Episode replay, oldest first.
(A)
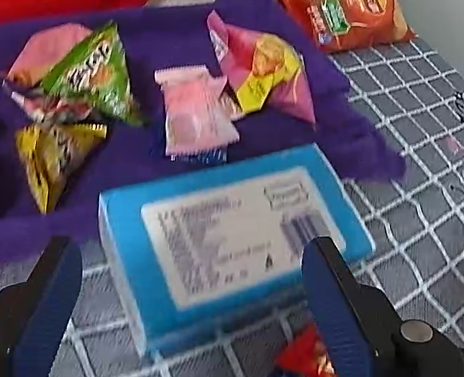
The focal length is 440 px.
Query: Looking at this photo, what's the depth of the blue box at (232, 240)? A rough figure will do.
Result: I'd say 250 mm.
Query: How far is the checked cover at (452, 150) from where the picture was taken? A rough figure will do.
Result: The camera is 434 mm from the checked cover at (452, 150).
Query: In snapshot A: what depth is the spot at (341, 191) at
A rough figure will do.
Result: 291 mm, roughly.
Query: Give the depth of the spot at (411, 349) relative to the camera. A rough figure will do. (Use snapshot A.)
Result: Approximately 75 mm.
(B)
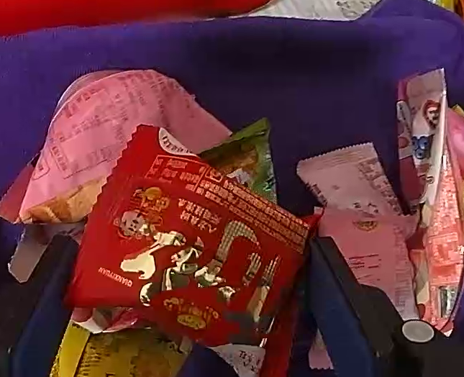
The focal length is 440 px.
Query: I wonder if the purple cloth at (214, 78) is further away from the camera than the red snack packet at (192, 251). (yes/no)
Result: Yes.
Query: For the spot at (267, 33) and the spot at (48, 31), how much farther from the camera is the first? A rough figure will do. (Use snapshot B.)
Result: That's about 39 mm.
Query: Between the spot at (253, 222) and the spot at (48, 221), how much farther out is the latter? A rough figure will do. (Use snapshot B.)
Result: About 37 mm further away.
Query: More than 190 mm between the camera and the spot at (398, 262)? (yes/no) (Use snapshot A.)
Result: Yes.
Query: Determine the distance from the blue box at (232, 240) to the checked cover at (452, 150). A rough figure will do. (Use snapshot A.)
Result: Somewhere around 307 mm.
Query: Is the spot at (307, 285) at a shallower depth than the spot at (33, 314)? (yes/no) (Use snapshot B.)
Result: No.
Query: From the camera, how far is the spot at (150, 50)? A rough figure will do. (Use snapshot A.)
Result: The camera is 401 mm from the spot at (150, 50).
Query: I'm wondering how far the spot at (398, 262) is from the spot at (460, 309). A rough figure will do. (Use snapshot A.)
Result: Roughly 71 mm in a straight line.
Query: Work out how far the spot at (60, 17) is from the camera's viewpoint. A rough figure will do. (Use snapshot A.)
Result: 357 mm or so.
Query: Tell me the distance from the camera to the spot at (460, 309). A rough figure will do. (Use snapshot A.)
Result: Depth: 324 mm.
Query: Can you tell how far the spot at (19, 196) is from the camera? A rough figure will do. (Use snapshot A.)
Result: I'd estimate 286 mm.
